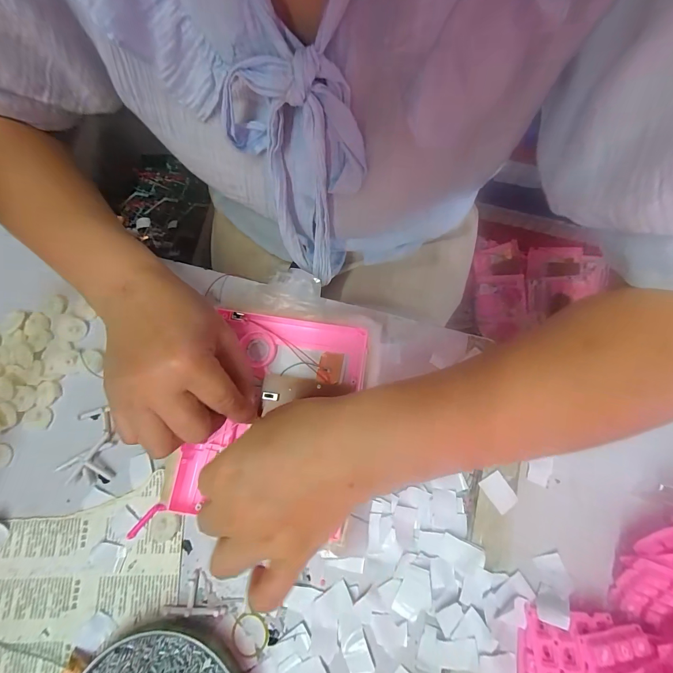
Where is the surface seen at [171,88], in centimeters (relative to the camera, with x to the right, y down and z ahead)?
(-10.4, -15.6, 21.1)

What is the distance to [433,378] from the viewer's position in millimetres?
184

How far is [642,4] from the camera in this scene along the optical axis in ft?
0.44

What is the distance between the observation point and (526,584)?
261 mm

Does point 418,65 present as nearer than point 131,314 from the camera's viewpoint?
Yes

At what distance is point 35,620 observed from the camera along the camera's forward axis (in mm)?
273

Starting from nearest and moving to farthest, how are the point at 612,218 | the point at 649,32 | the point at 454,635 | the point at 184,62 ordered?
the point at 649,32 → the point at 612,218 → the point at 184,62 → the point at 454,635

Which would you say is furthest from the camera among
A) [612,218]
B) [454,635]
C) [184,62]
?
[454,635]

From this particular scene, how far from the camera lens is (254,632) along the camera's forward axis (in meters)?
0.27

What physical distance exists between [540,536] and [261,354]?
0.905 ft

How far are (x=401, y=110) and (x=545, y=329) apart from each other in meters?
0.15

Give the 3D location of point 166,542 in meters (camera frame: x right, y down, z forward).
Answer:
(-0.144, 0.175, 0.284)

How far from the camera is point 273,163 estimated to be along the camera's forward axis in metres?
0.23

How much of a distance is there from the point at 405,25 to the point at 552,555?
0.37 metres

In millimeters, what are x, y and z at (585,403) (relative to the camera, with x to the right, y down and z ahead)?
(123, 33, 166)

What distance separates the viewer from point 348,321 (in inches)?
11.55

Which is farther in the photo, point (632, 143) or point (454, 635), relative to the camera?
point (454, 635)

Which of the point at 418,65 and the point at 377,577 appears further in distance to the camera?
the point at 377,577

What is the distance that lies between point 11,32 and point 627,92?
348 millimetres

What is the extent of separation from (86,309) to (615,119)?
426 millimetres

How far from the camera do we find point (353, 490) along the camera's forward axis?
178 mm

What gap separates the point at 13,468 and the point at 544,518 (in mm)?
464

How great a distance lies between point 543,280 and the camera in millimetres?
910
